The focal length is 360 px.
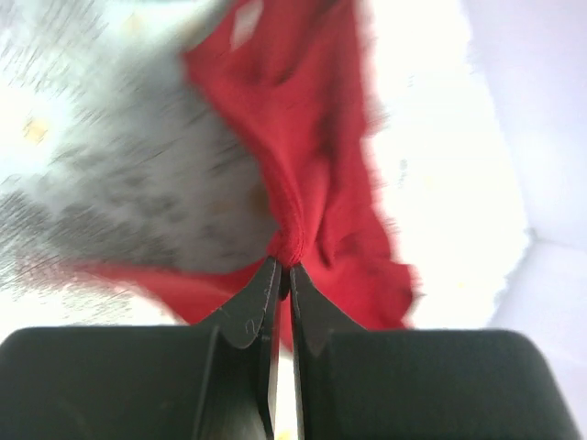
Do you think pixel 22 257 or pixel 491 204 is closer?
pixel 22 257

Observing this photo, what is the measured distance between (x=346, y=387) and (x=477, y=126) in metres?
0.707

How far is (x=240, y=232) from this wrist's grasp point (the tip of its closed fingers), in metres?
0.216

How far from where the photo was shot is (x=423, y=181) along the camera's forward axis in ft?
1.820

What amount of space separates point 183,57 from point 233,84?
45 millimetres

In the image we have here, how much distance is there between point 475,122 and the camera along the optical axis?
0.620m

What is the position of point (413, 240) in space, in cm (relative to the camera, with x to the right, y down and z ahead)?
(20.3, 2.8, 57.5)

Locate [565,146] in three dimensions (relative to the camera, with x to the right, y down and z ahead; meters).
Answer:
(0.455, -0.126, 0.579)

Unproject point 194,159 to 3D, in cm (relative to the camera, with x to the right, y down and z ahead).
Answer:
(-8.0, -5.5, 31.4)

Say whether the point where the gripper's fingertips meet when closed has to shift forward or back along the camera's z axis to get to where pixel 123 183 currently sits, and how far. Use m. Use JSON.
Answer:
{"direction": "forward", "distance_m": 0.132}

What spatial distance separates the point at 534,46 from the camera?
0.468 m

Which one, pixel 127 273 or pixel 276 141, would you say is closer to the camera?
pixel 127 273

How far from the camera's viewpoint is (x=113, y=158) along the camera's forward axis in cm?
27.2

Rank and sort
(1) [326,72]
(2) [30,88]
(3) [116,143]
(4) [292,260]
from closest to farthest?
1. (4) [292,260]
2. (2) [30,88]
3. (3) [116,143]
4. (1) [326,72]

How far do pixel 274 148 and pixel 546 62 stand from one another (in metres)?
0.416

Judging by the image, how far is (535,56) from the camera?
0.479 m

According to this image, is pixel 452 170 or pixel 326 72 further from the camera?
pixel 452 170

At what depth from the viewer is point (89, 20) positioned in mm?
244

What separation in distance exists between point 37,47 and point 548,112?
64.3cm

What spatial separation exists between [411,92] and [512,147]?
286 mm

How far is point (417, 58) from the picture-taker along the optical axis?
48.1cm

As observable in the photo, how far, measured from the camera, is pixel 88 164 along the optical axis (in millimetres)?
263

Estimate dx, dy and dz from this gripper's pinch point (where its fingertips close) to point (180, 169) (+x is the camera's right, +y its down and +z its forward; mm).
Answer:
(-89, -64, 158)

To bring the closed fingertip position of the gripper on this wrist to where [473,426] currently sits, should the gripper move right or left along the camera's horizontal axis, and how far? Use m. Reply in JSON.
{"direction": "right", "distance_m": 0.016}

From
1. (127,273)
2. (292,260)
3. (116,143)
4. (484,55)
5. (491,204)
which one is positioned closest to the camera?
(292,260)

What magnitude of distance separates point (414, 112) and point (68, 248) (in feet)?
1.480

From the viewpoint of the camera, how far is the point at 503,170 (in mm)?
709
